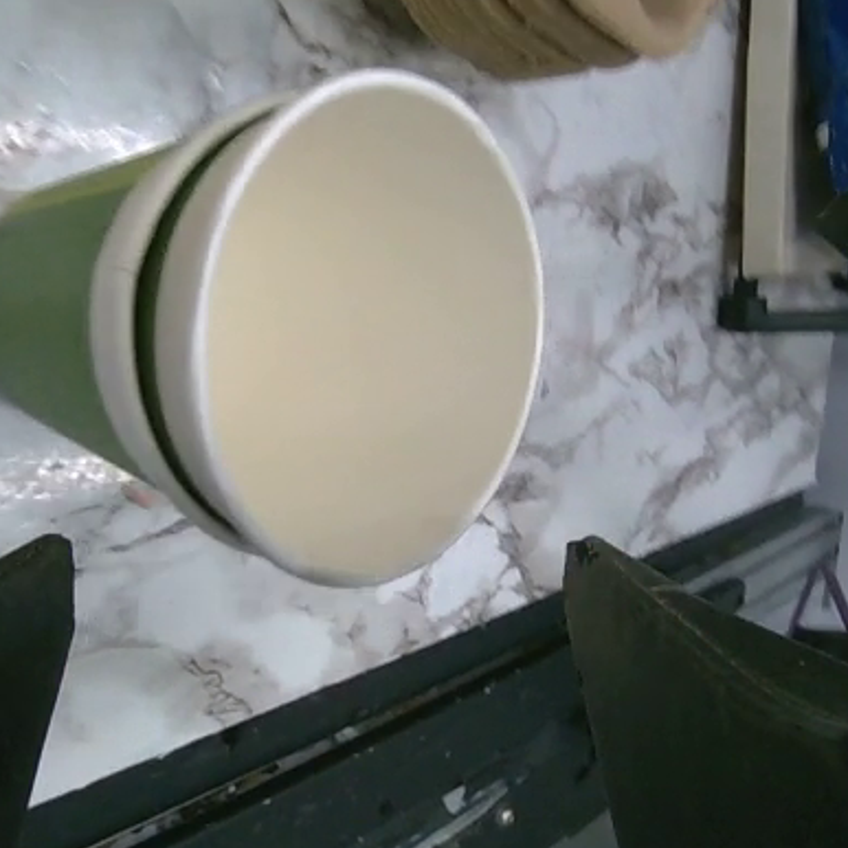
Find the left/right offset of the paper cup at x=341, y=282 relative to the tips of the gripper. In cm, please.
right: 0.4

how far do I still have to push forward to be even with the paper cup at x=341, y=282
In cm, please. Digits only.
5.5

